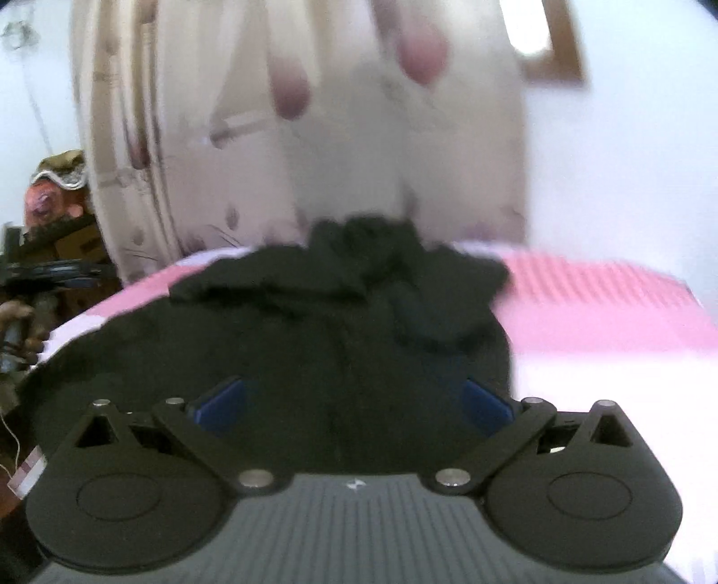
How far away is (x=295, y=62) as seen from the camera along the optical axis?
1.789ft

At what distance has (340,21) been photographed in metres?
0.485

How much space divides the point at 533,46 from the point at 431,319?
1.738 ft

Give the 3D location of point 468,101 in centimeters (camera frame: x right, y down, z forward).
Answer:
(19.8, -34.5, 49.1)

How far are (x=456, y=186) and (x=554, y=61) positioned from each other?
323mm

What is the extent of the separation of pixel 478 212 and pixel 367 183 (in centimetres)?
22.9

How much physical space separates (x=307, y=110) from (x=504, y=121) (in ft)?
1.259

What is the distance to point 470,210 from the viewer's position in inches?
23.49

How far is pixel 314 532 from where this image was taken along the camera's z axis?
0.138ft

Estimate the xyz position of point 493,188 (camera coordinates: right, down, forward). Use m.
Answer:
(0.254, -0.204, 0.561)

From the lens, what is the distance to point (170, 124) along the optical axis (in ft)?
2.404

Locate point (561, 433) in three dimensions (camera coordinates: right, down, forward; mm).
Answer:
(56, 37, 74)

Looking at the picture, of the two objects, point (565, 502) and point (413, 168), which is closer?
point (565, 502)

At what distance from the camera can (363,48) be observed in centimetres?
50.1

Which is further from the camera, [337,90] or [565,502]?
[337,90]

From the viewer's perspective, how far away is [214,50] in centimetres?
63.1

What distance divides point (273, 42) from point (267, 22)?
5.8 centimetres

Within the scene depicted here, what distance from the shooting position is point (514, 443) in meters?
0.065

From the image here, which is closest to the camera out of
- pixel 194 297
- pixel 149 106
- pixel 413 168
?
pixel 194 297

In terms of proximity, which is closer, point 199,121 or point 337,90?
point 337,90

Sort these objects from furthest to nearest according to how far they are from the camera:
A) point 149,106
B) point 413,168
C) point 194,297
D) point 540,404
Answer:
point 149,106, point 413,168, point 194,297, point 540,404

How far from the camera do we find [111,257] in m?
1.013

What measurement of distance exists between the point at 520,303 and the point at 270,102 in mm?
682
